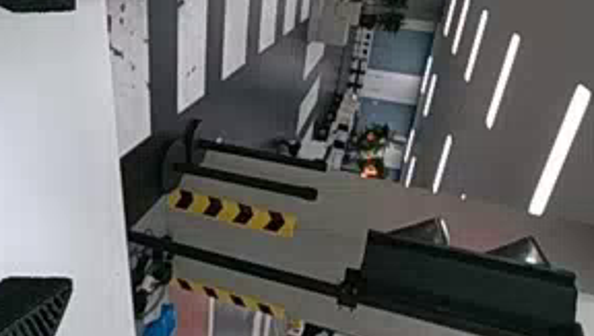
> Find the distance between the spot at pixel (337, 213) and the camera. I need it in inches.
107.9 in.
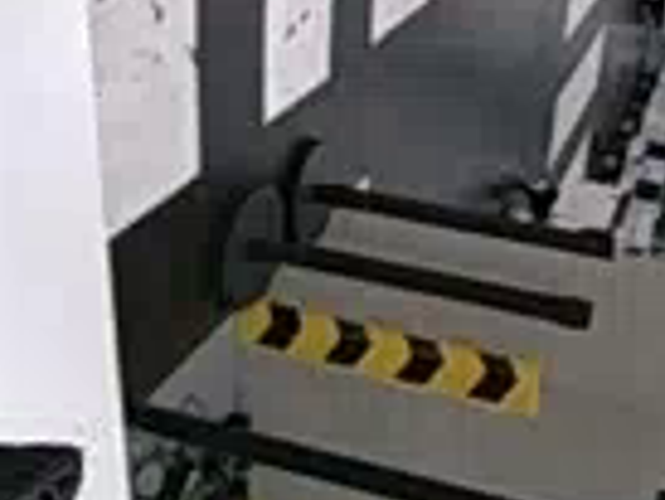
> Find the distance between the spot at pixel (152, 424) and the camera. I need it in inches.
77.5 in.
